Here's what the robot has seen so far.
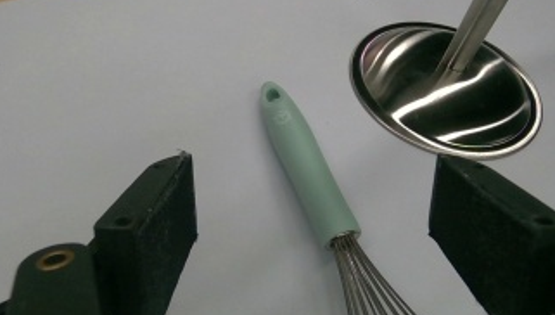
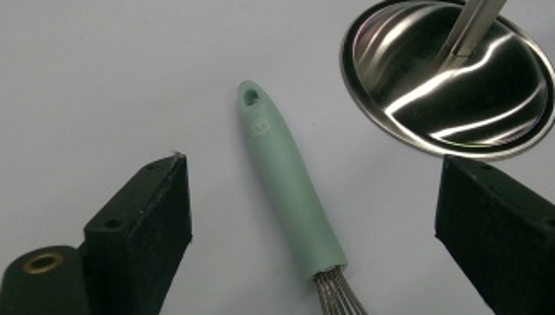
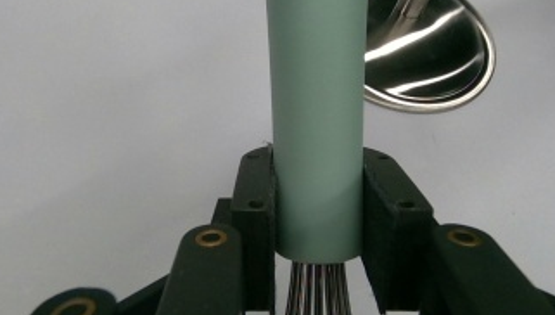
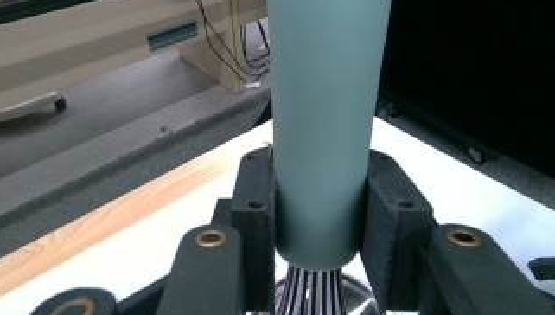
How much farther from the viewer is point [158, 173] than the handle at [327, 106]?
140.2 cm.
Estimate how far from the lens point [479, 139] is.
135.3 cm.
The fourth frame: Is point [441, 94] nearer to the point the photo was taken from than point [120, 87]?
Yes.
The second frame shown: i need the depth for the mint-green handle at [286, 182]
18.9 cm.
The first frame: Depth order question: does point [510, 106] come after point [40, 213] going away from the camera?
Yes.
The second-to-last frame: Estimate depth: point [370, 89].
24.5 cm.
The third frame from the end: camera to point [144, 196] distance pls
7.8 cm.
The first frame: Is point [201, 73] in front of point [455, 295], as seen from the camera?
No.
